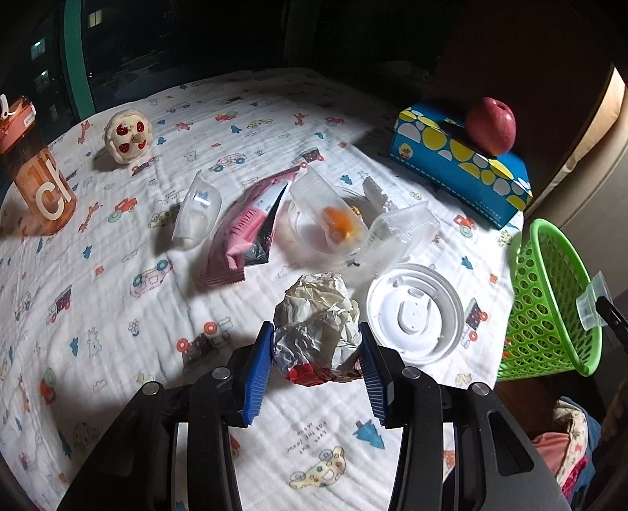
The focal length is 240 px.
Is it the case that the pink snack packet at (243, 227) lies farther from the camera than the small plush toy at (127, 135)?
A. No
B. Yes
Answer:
A.
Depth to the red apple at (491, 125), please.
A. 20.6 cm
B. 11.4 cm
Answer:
A.
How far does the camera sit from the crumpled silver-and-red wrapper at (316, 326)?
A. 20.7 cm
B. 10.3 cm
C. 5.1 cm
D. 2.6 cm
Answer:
B.
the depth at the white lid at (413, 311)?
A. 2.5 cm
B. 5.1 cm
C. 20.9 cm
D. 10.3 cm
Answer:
C.
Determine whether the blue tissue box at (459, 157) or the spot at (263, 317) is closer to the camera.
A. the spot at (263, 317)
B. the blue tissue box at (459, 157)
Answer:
A.
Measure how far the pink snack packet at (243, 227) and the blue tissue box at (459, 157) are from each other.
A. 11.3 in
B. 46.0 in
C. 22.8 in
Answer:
A.
